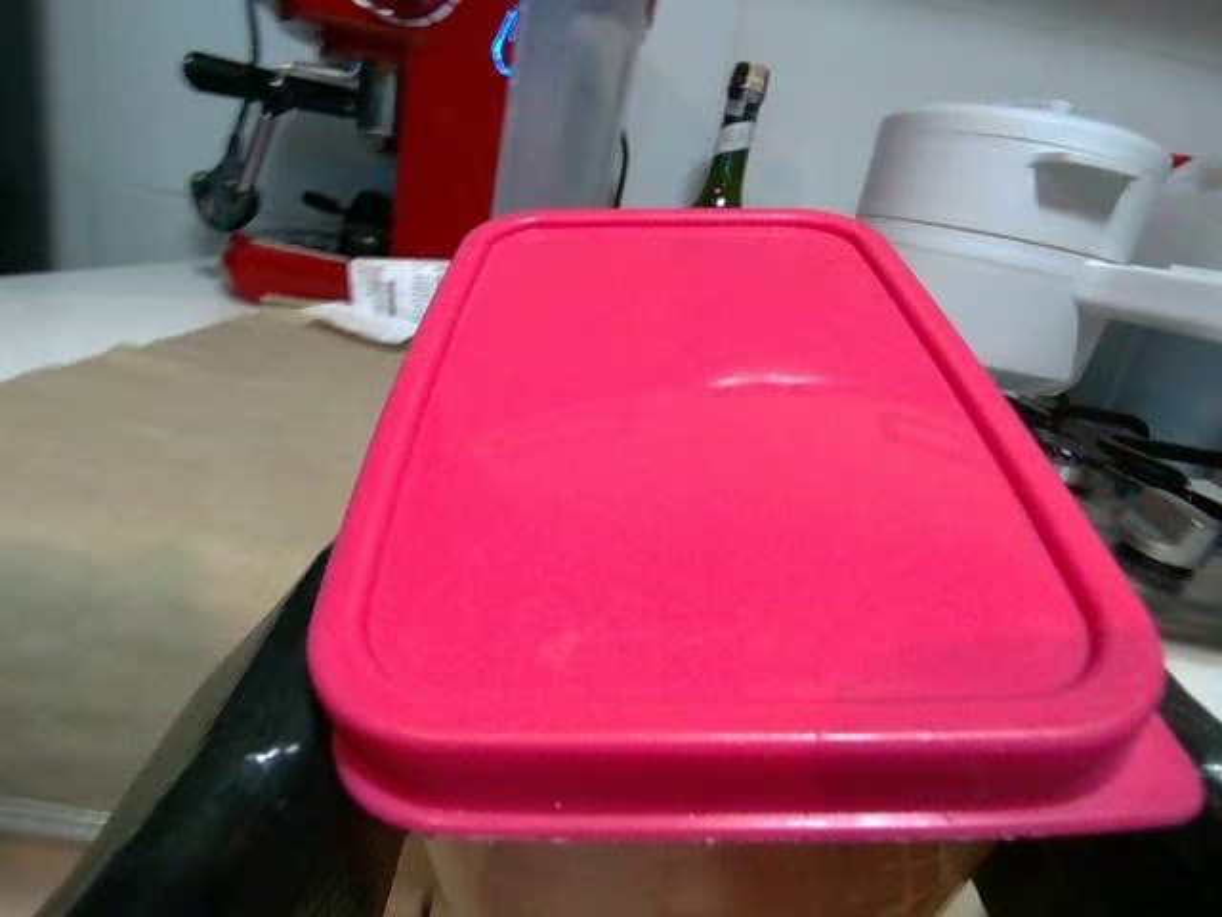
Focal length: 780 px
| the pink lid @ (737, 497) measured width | 6.1 cm. |
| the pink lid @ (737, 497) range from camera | 6.6 cm. |
